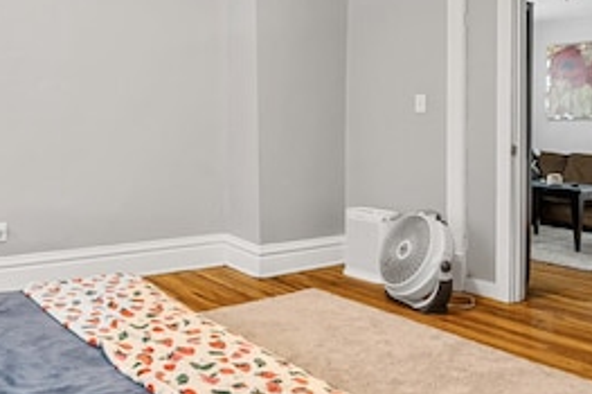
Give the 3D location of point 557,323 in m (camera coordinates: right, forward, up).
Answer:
(1.38, 3.71, -0.65)

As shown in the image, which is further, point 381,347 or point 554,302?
point 554,302

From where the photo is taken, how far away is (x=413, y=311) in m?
3.84

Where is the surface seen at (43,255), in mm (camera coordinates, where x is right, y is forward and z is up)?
(-1644, 3803, -370)

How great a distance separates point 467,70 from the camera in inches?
162

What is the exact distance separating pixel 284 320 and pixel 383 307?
0.72 meters

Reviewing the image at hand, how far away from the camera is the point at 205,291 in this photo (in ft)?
13.1

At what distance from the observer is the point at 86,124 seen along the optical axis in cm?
392

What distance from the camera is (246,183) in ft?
14.9

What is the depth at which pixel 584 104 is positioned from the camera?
8163mm

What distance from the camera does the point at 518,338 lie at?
3.41 m

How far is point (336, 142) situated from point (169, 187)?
138 centimetres

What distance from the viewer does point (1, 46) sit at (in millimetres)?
3477

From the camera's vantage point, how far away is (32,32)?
3599 millimetres

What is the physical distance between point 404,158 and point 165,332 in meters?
2.88

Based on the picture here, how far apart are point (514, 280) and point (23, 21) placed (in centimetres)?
346

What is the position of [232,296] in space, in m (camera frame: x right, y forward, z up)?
(-0.43, 3.94, -0.60)

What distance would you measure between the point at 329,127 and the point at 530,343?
2.16 meters

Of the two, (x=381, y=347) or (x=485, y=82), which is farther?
(x=485, y=82)

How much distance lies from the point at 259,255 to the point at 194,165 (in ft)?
2.67
